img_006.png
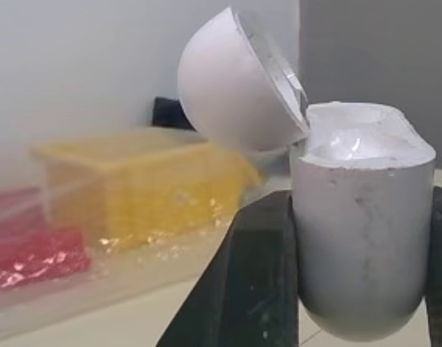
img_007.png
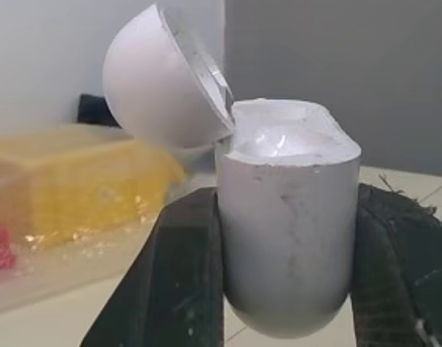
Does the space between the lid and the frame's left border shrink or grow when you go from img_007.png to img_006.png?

grow

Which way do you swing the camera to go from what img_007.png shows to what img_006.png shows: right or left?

left

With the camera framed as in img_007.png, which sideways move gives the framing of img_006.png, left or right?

left

